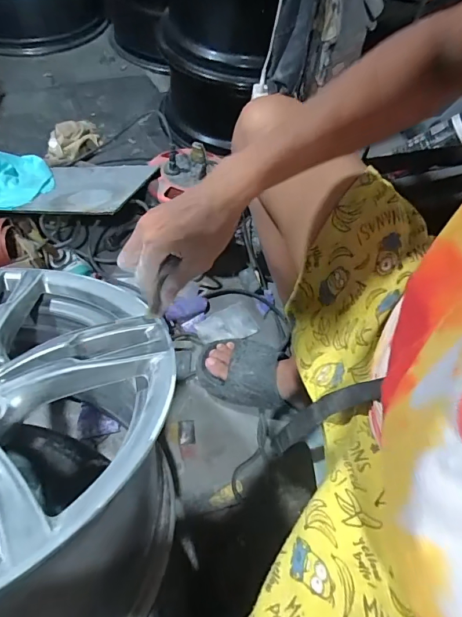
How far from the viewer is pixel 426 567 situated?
226mm

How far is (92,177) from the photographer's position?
2.897 ft

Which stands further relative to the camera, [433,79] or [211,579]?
[211,579]

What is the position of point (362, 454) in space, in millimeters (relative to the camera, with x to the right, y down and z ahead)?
(120, 133, 392)

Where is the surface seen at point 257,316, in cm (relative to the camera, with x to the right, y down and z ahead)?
(5.2, 1.4, 83.5)

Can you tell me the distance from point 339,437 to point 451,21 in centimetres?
38.8

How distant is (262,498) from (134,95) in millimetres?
1091

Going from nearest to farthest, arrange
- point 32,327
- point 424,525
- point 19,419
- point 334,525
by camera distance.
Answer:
point 424,525, point 334,525, point 19,419, point 32,327

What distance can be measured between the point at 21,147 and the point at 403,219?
1033 mm

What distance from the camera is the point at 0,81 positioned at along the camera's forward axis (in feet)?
3.831

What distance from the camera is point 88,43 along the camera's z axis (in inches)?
52.09

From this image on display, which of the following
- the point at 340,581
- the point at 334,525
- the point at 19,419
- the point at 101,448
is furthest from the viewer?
the point at 101,448

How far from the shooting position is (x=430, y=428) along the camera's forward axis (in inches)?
9.09

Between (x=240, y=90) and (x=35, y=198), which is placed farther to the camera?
(x=240, y=90)

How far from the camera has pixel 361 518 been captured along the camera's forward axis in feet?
1.153

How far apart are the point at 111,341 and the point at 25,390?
106 mm

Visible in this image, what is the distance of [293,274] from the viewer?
0.580 meters

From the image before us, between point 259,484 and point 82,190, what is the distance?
635 millimetres

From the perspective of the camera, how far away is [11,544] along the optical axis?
9.90 inches

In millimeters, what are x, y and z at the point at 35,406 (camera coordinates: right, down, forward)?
(-200, 99, 405)

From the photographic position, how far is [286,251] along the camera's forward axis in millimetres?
567

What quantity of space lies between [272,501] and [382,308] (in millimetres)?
365
